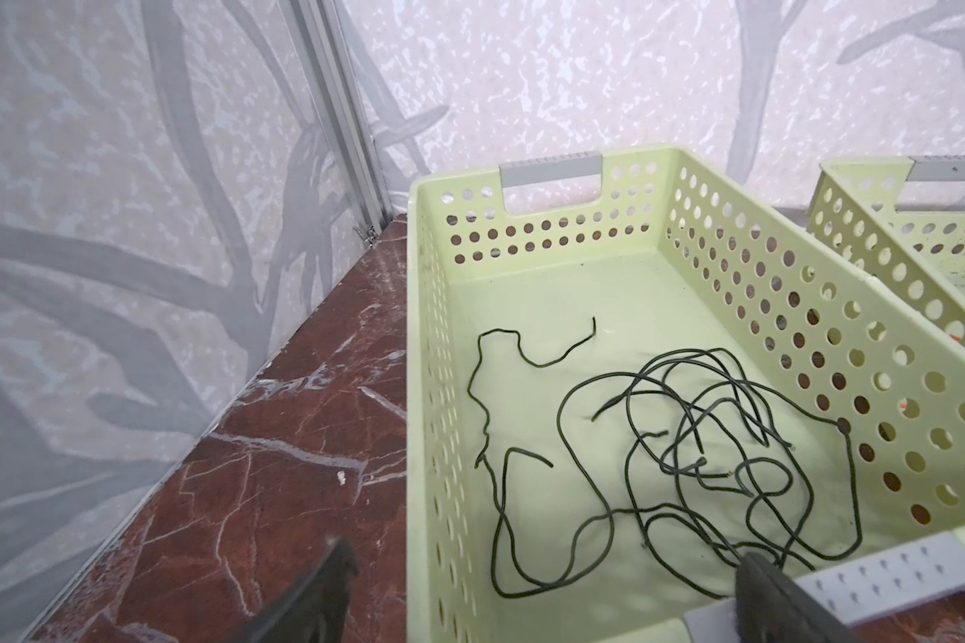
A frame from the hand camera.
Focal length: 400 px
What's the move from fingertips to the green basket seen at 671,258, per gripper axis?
0.115 metres to the right, 0.002 metres up, 0.275 metres forward
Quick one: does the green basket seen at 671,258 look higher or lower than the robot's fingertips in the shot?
higher
